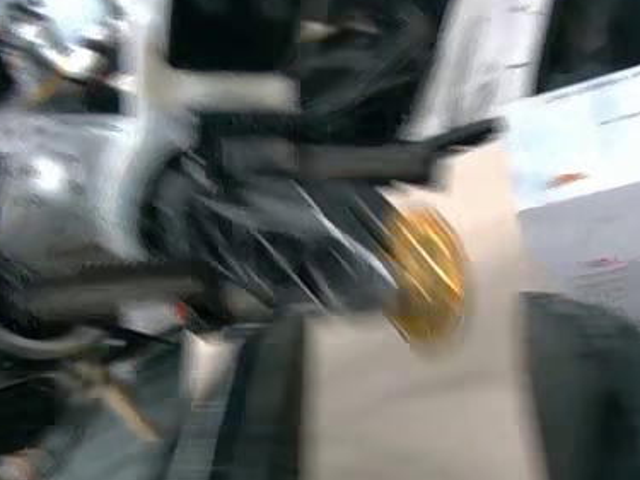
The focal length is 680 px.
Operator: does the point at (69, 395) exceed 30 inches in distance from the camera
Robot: No.
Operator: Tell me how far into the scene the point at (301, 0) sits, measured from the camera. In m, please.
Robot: 0.184 metres, roughly.
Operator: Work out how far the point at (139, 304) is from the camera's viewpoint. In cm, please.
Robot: It's about 16.3 centimetres away.
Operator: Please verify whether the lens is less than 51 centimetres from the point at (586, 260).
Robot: Yes.
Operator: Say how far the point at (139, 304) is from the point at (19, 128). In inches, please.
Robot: Somewhere around 6.2 inches.
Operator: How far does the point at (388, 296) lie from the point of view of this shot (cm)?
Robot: Roughly 10.7 centimetres.
